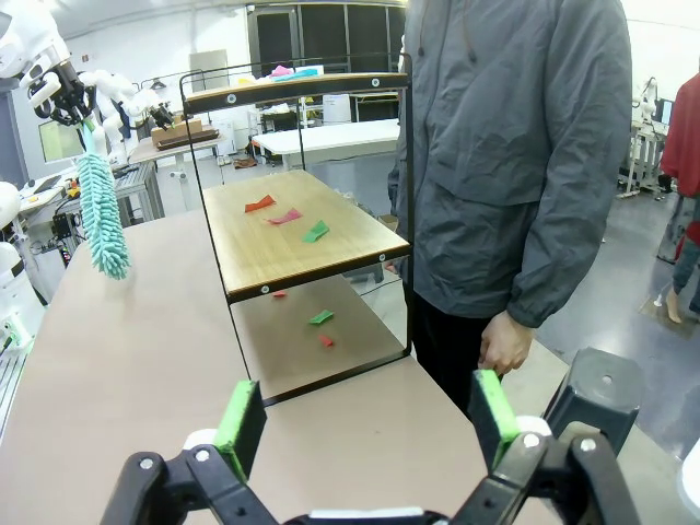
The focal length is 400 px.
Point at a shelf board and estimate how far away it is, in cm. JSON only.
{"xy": [260, 254], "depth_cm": 43.6}
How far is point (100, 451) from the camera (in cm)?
37.5
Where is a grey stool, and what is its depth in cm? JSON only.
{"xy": [598, 394], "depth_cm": 90.6}
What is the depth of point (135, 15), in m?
4.075
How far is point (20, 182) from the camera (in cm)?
393.8
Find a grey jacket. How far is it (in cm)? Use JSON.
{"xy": [523, 81], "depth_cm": 42.0}
